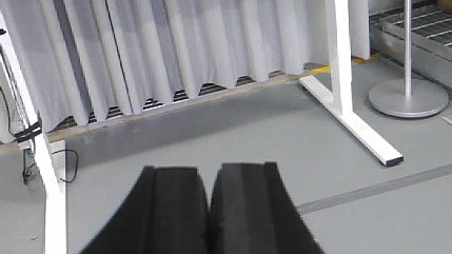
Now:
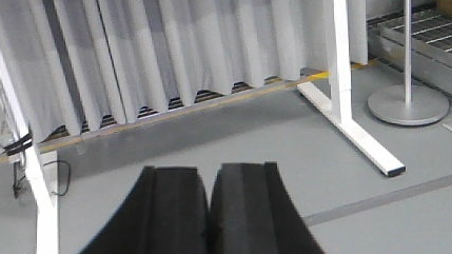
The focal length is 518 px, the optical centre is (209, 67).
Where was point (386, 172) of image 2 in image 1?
[384, 162]
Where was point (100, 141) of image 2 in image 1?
[106, 132]
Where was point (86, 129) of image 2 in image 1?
[93, 119]
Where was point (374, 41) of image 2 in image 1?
[376, 36]
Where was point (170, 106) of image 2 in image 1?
[174, 99]
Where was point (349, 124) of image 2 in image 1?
[349, 116]
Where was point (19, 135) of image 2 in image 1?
[29, 123]
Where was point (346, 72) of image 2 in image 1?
[347, 65]
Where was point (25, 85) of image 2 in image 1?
[34, 76]
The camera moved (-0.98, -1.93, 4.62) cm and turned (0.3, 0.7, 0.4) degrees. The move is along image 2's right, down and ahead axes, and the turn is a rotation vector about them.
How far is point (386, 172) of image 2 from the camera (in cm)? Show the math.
In image 1: (384, 162)
Lens distortion: small
With the camera's turn undone = (384, 162) rotated by (-0.3, -0.7, -0.4) degrees = (378, 163)
Parallax in y = 163 - 172 = -9 px, too small to triangulate
Depth by eye ≈ 157.7 cm
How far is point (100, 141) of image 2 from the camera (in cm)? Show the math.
In image 1: (106, 132)
Lens distortion: small
With the camera's turn undone = (106, 132) rotated by (-0.3, -0.7, -0.4) degrees = (100, 136)
Parallax in y = 136 - 141 = -5 px, too small to triangulate
Depth by eye ≈ 203.5 cm
